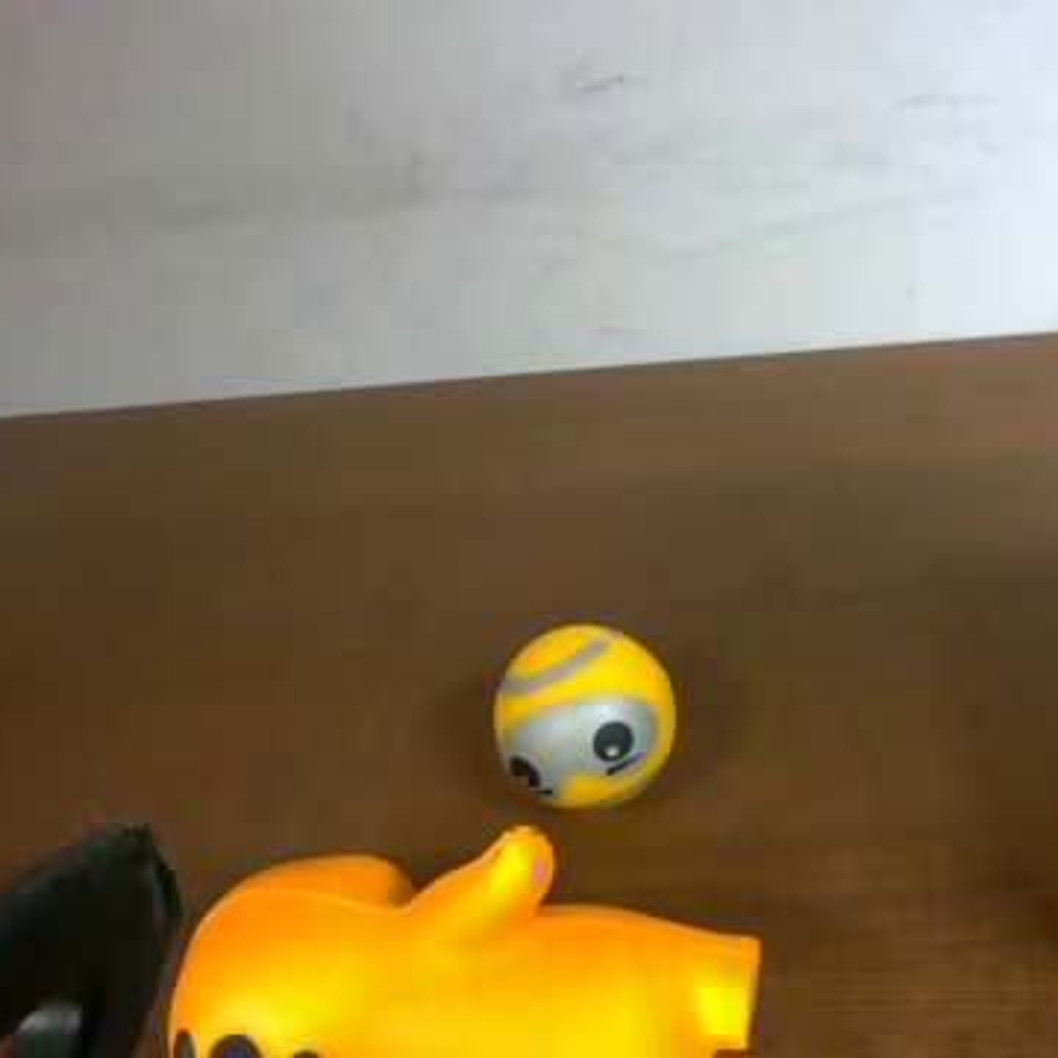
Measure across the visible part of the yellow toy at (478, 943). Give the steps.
Physical span ~ 13.2 cm
Opposite edges: (192, 943), (756, 943)
Span in the image = 756 - 192 = 564 px
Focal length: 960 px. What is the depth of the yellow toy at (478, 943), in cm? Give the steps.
Distance = focal length * physical span / span in the image = 960 * 13.2 / 564 = 22.5 cm
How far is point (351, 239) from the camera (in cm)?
58.6
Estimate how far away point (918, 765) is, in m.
0.318
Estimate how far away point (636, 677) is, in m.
0.305
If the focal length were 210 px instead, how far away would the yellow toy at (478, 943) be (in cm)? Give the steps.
Distance = focal length * physical span / span in the image = 210 * 13.2 / 564 = 4.9 cm
